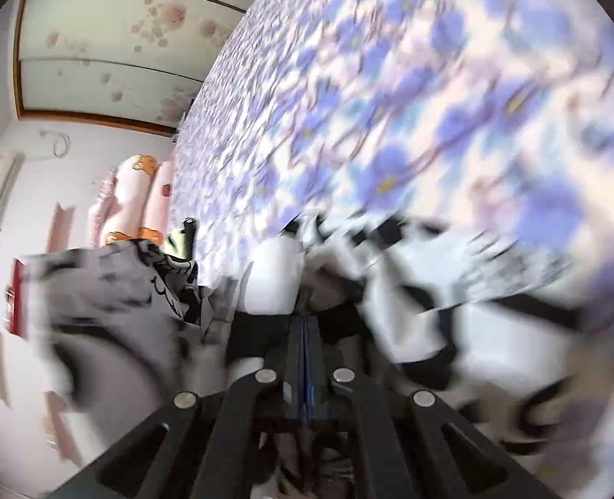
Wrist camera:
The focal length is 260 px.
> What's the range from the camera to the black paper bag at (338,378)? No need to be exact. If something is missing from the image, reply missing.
missing
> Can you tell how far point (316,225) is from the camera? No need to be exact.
9 inches
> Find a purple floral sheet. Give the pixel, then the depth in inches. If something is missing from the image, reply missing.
(407,112), 6 inches
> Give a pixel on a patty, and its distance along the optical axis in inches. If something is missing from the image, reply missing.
missing
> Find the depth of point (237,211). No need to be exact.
15 inches
